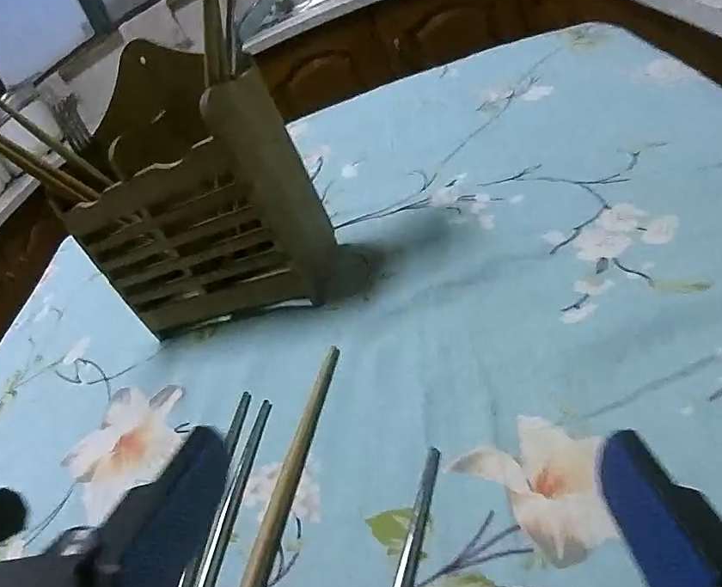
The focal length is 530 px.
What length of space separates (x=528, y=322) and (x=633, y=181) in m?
0.12

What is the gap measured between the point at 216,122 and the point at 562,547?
0.788 ft

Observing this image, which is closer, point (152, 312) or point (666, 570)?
point (666, 570)

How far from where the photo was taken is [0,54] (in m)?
1.85

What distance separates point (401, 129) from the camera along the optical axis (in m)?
0.47

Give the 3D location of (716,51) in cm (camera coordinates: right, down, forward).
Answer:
(30.1, -21.1, 34.5)

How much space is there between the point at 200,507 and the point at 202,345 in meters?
0.25

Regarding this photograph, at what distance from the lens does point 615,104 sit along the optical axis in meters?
0.35

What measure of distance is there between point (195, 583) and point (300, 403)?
103 mm

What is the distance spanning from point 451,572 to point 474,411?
2.76 inches

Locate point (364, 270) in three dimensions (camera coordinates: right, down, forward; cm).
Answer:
(0.2, -1.4, 32.3)

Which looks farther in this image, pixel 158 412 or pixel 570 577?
pixel 158 412

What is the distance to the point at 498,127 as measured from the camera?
0.40 m

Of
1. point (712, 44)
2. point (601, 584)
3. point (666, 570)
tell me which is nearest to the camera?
point (666, 570)

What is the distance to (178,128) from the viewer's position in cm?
31.3

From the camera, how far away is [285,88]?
129.0cm

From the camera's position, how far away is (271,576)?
0.19m

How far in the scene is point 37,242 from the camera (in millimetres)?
1335

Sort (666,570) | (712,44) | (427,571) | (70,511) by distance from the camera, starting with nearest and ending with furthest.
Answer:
(666,570) → (427,571) → (70,511) → (712,44)

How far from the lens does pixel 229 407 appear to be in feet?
0.91

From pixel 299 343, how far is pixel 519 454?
0.15 metres

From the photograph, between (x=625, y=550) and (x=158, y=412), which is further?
(x=158, y=412)

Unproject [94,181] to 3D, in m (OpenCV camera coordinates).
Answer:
(-0.185, -0.075, 0.326)
